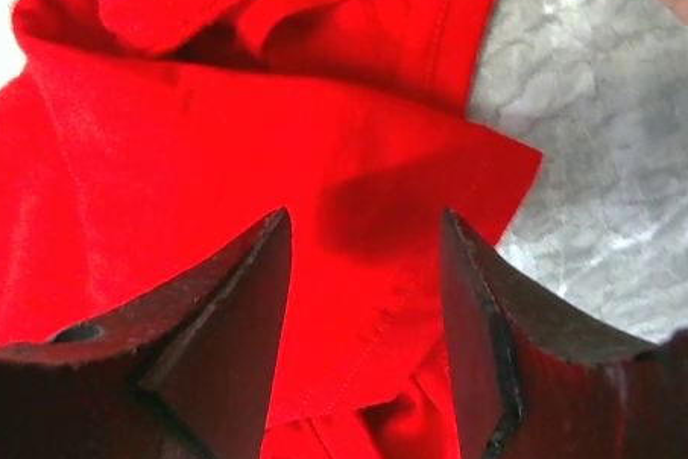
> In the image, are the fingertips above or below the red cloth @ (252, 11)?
below
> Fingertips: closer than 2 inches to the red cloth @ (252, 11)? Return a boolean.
false
